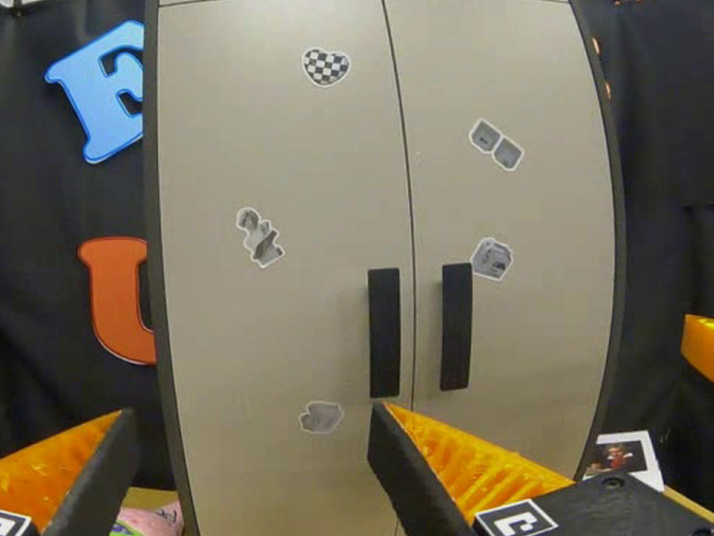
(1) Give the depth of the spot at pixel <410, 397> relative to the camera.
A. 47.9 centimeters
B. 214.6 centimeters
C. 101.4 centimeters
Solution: A
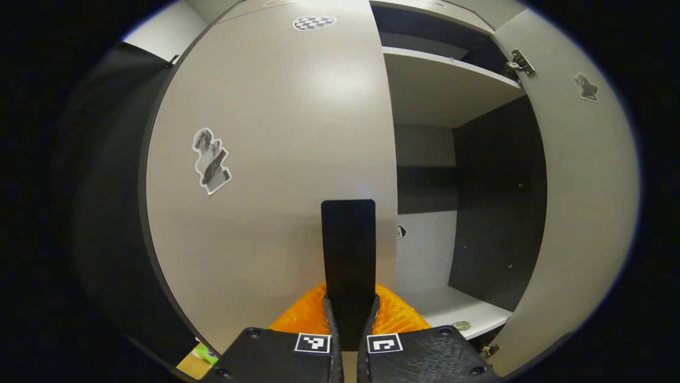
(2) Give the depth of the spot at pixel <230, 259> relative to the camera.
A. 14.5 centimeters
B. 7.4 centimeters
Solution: A
